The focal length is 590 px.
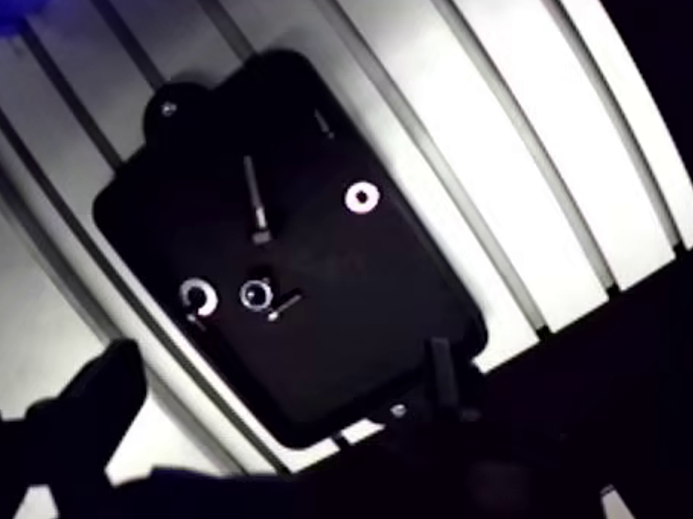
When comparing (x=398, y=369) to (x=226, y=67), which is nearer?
(x=226, y=67)

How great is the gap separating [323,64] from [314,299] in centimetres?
13.1

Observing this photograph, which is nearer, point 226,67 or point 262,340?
point 226,67

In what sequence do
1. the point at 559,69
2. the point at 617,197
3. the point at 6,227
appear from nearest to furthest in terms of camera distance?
1. the point at 559,69
2. the point at 617,197
3. the point at 6,227

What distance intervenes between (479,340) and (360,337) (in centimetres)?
6.9

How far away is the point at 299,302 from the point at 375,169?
88 millimetres

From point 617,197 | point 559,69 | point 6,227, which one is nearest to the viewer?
point 559,69

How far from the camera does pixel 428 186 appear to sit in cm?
31.2

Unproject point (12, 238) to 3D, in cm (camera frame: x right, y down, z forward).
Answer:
(-21.3, -1.6, 32.8)

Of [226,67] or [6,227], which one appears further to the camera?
[6,227]

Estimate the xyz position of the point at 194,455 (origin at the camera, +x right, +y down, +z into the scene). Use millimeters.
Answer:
(-106, 134, 376)

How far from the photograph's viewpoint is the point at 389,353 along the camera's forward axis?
0.345 meters

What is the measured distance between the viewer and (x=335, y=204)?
31.5cm

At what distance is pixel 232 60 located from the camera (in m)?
0.296

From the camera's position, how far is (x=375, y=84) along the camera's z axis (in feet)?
0.985

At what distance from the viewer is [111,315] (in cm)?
35.6

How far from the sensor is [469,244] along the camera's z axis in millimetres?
322

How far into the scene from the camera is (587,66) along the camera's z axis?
287 millimetres

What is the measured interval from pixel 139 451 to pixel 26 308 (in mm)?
128

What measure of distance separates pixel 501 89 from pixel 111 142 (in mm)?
221

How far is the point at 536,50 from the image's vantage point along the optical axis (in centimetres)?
28.2

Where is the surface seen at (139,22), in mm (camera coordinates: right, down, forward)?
(-116, -132, 291)

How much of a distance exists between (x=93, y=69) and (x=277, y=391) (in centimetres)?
22.6
